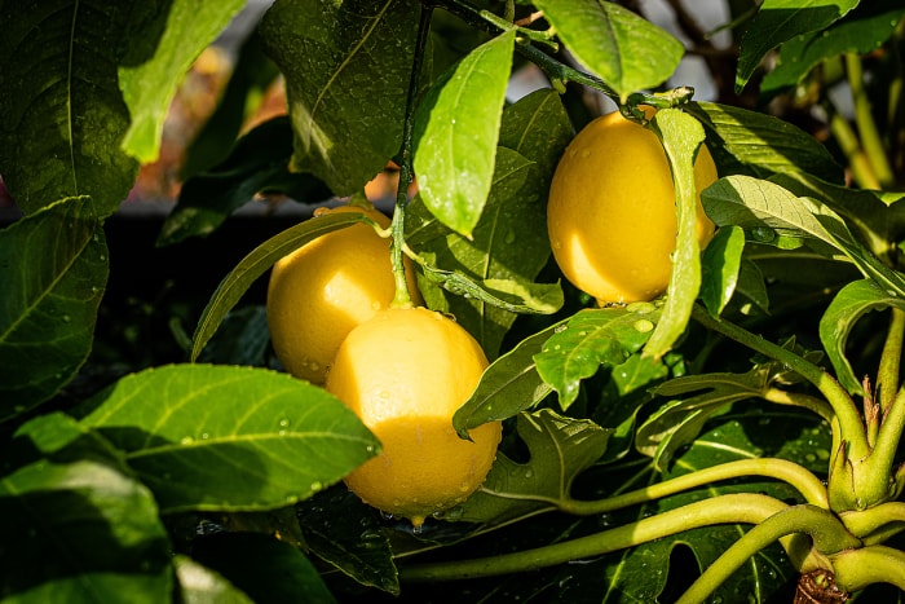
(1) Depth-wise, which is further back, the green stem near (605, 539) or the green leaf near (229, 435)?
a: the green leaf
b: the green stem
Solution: b
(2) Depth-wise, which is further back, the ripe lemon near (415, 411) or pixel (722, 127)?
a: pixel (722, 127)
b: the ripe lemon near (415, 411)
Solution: a
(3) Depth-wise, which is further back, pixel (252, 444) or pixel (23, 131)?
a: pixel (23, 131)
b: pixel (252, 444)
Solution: a
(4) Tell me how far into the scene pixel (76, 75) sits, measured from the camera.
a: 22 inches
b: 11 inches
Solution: a
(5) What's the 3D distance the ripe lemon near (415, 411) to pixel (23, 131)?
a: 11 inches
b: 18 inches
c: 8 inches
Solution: c
